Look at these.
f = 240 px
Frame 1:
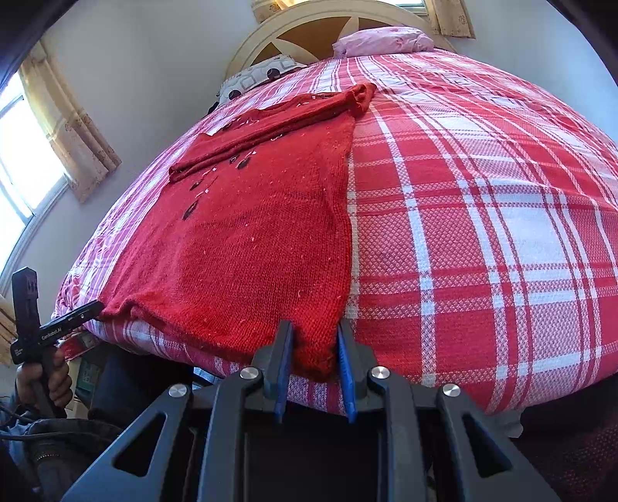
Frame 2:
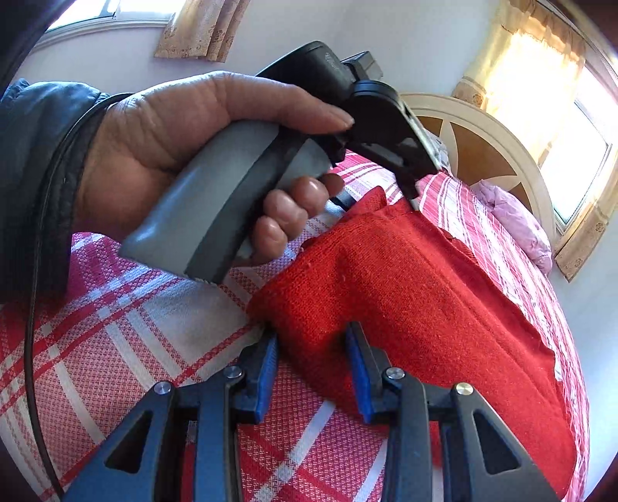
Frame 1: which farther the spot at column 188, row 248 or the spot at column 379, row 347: The spot at column 188, row 248.
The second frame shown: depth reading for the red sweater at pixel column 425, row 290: 14.7 cm.
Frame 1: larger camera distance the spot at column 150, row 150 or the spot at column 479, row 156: The spot at column 150, row 150.
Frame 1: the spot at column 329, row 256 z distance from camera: 14.3 cm.
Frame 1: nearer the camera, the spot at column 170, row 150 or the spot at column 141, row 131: The spot at column 170, row 150.
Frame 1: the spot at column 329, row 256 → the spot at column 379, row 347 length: 6.1 cm.
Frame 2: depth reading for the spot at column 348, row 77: 9.5 cm.
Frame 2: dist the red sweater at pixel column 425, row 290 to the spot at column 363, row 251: 5.1 cm.
